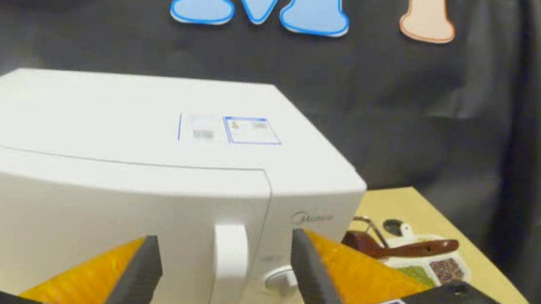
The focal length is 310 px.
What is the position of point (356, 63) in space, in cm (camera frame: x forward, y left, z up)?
(59.6, -18.3, 19.8)

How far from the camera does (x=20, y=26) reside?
14.93 inches

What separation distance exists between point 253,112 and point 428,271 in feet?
1.39

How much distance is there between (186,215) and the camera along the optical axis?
198mm

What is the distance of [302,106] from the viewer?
0.61 meters

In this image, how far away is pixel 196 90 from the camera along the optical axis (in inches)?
14.26

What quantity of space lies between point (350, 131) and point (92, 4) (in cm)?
59.4

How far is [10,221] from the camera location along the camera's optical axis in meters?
0.17

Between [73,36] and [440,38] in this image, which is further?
[440,38]

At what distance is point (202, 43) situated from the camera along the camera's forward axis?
0.51 meters

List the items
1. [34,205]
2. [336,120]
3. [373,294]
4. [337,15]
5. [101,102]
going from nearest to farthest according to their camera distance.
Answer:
[373,294]
[34,205]
[101,102]
[337,15]
[336,120]

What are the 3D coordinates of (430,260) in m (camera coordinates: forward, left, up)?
(0.461, -0.286, -0.227)

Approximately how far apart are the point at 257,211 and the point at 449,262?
454 mm

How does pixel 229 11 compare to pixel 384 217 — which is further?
pixel 384 217

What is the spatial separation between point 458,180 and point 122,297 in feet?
2.88

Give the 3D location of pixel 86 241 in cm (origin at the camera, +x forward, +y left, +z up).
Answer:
(19.5, 13.3, -8.4)

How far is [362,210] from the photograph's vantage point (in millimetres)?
613

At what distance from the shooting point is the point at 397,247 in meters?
0.33

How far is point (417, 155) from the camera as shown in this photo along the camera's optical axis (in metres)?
0.71

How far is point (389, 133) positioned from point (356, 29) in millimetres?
274

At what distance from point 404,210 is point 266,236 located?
499mm

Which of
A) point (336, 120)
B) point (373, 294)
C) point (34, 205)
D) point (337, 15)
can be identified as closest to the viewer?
point (373, 294)

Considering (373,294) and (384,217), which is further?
(384,217)
